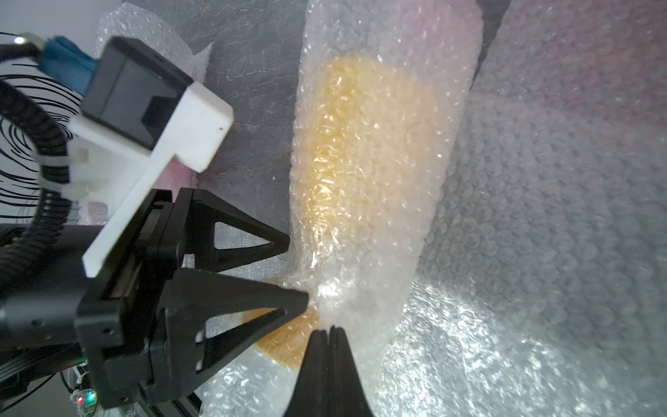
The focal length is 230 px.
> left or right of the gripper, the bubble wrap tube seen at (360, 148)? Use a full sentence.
To grasp the bubble wrap tube seen at (360, 148), the jaws have to slide right.
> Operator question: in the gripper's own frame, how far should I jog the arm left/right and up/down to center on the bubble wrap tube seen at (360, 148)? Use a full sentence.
The alignment correction needed for the bubble wrap tube seen at (360, 148) in the end effector's frame is 16 mm to the right and 59 mm up.
